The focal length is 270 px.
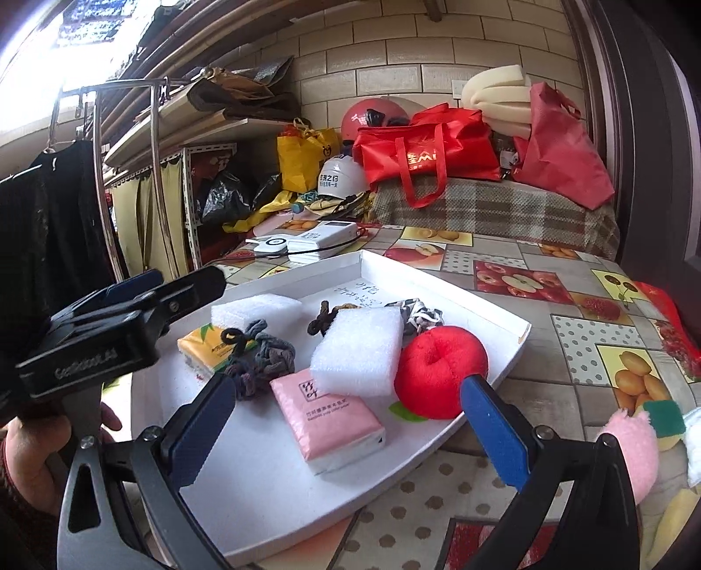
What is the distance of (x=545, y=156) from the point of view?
18.50 inches

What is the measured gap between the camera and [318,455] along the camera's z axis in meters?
0.128

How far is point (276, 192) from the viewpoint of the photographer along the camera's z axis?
0.952 m

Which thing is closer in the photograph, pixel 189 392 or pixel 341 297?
pixel 189 392

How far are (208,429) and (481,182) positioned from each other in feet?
2.454

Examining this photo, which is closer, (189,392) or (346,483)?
(346,483)

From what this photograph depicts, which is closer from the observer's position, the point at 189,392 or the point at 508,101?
the point at 189,392

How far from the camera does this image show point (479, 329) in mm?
234

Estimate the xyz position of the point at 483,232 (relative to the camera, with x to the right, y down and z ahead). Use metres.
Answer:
(0.365, -0.173, 0.643)

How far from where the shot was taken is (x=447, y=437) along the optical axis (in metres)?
0.141

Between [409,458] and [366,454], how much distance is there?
0.152 feet

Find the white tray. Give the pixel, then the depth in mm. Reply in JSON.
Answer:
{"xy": [263, 496], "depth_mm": 123}

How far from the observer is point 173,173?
2.871 ft

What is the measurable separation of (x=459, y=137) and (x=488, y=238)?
0.917 feet

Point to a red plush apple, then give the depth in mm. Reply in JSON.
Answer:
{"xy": [438, 368], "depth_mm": 154}

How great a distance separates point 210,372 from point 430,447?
6.57 inches

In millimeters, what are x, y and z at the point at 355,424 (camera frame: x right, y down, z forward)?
(5, 73, 143)

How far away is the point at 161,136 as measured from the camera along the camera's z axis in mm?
724

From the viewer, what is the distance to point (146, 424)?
15.8cm
